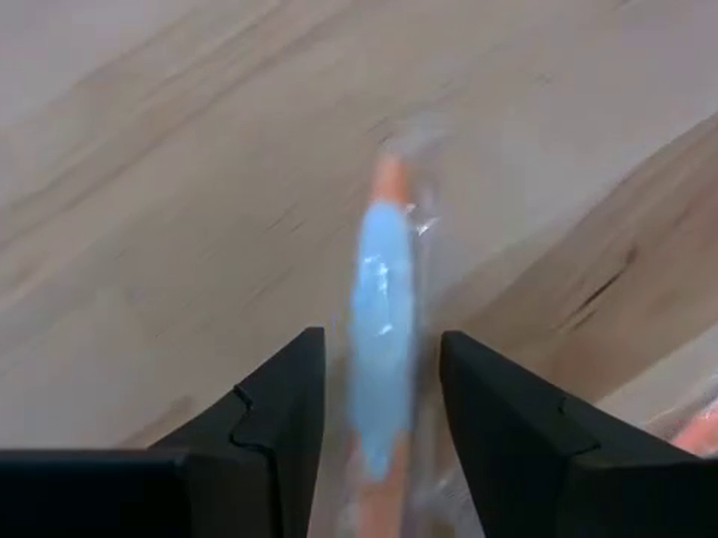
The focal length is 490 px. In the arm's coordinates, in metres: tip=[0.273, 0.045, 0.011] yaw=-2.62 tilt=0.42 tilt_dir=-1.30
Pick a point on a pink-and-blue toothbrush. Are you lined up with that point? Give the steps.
Pink-and-blue toothbrush: at (380, 320)
Where the gripper would land: (378, 355)
Error right in the image ≈ 0.000 m
Error up in the image ≈ 0.008 m
Image right, in the arm's axes = (cos(yaw), sin(yaw)) = (cos(-2.62), sin(-2.62)) = (-0.867, -0.498)
Image up, in the arm's axes = (-sin(yaw), cos(yaw)) = (0.498, -0.867)
Move = error right × image right + error up × image up = 0.000 × (-0.867, -0.498) + 0.008 × (0.498, -0.867) = (0.004, -0.007) m
Goal = tip + move = (0.273, 0.045) + (0.004, -0.007) = (0.277, 0.038) m
Length of the move = √(0.004² + (-0.007)²) = 0.008 m
Lined up (within 0.02 m)? 0.008 < 0.02, so yes
